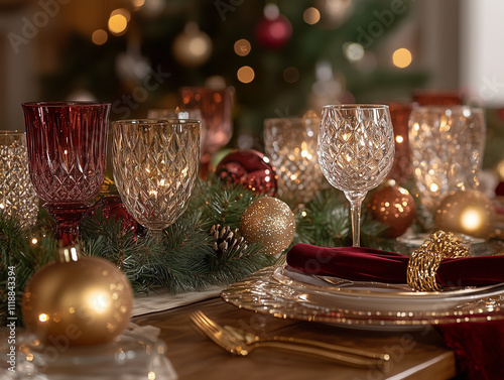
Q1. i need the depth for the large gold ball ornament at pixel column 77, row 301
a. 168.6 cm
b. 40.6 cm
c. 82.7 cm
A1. c

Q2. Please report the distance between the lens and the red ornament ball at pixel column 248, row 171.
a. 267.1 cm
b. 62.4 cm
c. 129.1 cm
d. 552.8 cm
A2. c

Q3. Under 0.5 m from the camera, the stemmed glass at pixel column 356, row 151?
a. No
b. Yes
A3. a

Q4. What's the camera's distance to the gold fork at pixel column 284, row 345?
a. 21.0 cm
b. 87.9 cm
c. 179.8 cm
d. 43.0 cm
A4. b

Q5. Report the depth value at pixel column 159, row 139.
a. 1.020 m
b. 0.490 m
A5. a

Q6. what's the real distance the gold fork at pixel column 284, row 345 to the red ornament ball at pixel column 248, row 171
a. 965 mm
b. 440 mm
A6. b

